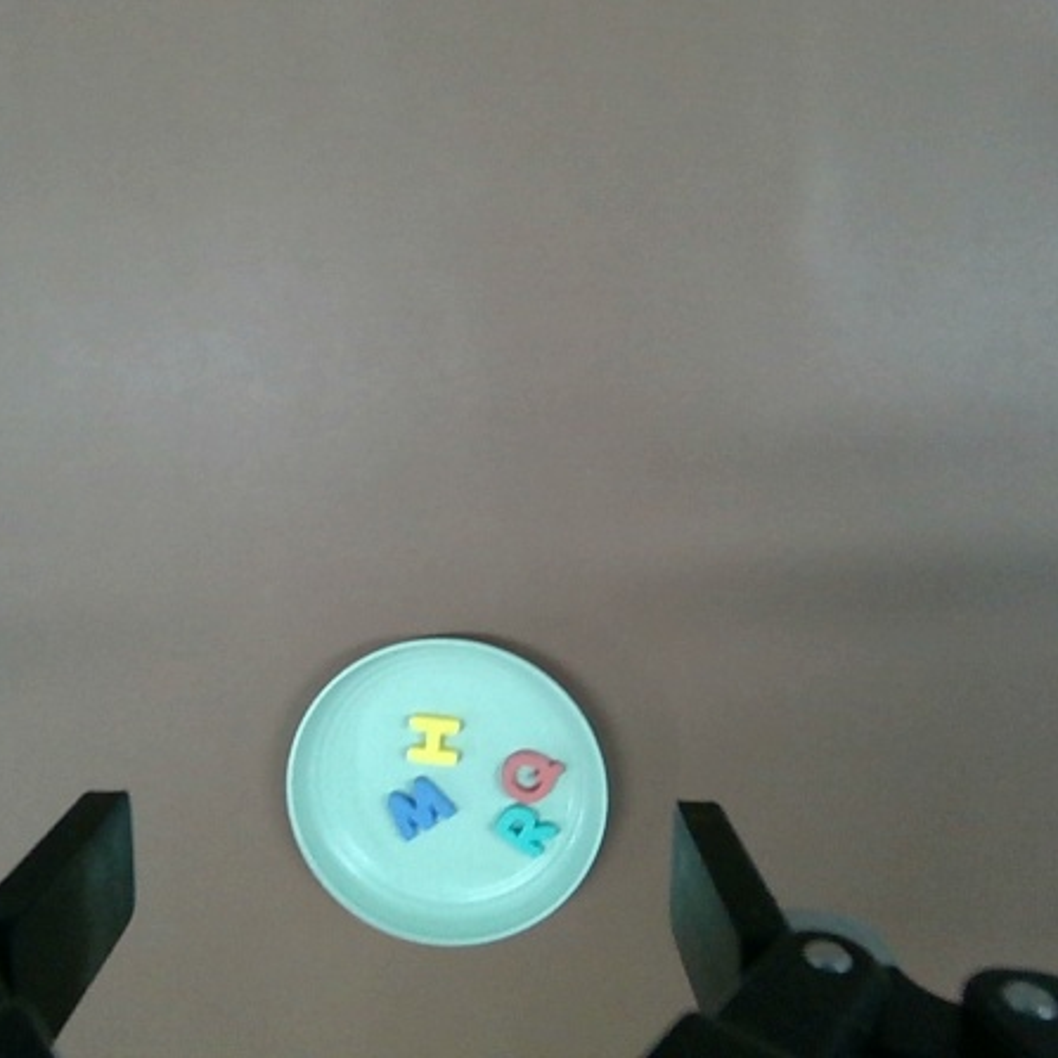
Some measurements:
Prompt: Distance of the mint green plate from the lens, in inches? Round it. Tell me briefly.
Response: 23 inches from the camera.

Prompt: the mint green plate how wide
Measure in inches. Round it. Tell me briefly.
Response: Probably around 8 inches.

